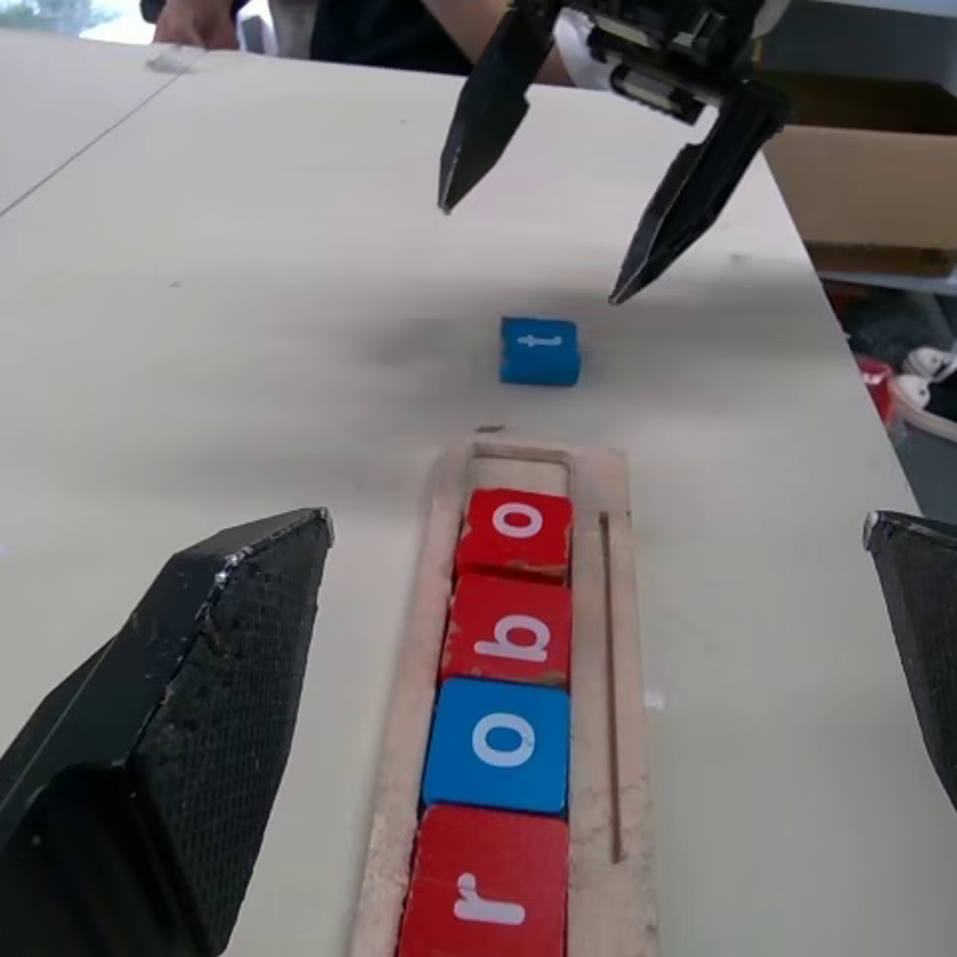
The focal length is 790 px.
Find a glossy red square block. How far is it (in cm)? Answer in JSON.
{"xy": [491, 868], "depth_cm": 15.7}
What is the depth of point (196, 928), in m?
0.07
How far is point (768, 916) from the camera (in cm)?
16.3
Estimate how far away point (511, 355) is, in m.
0.29
